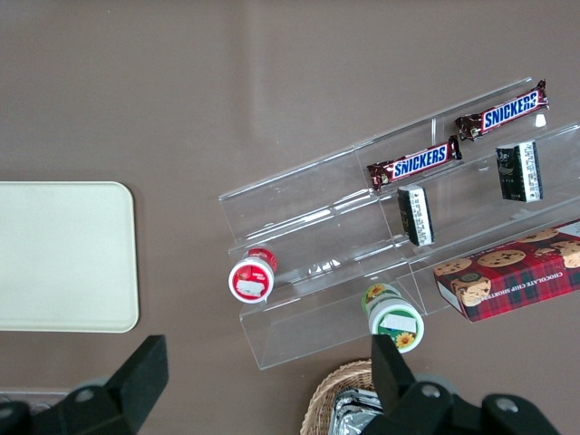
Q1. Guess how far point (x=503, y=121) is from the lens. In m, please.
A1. Looking through the camera, point (x=503, y=121) is about 0.485 metres away.

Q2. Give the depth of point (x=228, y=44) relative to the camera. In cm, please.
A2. The estimated depth of point (x=228, y=44) from the camera is 55.6 centimetres.

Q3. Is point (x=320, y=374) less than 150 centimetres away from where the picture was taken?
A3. yep

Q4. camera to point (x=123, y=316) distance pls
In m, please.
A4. Point (x=123, y=316) is at a depth of 0.615 metres.

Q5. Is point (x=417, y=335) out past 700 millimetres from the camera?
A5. nope

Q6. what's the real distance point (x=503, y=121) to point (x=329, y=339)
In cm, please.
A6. The distance of point (x=503, y=121) from point (x=329, y=339) is about 37.7 centimetres.

